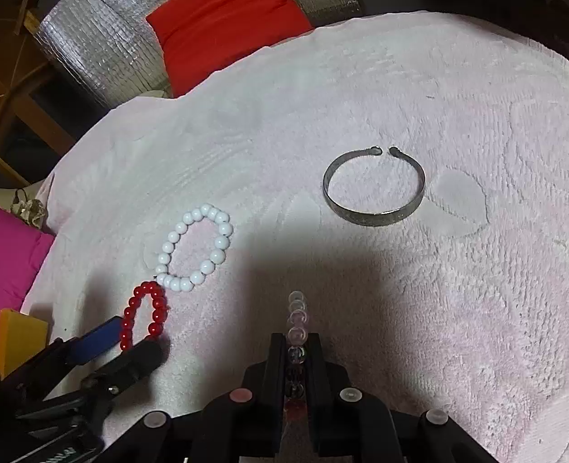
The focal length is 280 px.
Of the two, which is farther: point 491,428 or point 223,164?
point 223,164

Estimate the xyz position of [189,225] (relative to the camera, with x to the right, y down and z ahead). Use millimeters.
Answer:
(-74, -6, 209)

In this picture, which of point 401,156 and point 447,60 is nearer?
point 401,156

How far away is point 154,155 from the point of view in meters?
0.35

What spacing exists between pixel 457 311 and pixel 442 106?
15.6 cm

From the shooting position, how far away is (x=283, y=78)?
305mm

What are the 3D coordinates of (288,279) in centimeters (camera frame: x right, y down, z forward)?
(0.2, 2.5, 14.7)

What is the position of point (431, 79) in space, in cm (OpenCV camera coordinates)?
(12.7, -14.0, 19.6)

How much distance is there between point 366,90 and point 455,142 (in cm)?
10.1

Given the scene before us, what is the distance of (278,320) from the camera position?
0.444 ft

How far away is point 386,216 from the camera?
0.475 ft

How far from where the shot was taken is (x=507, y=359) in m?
0.08

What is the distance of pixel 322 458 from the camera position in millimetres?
88

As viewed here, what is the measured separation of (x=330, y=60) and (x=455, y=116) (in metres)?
0.19

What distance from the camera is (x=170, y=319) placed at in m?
0.17

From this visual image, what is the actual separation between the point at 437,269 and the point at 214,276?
12.9cm

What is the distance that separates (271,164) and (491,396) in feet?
0.65

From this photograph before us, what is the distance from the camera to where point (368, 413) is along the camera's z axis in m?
0.06

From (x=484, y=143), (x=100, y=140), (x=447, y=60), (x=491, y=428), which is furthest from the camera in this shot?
(x=100, y=140)

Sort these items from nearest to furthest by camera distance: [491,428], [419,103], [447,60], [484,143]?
[491,428]
[484,143]
[419,103]
[447,60]

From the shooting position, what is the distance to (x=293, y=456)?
0.09 m

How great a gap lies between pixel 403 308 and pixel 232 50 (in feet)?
2.31

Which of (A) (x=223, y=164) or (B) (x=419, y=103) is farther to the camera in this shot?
(A) (x=223, y=164)
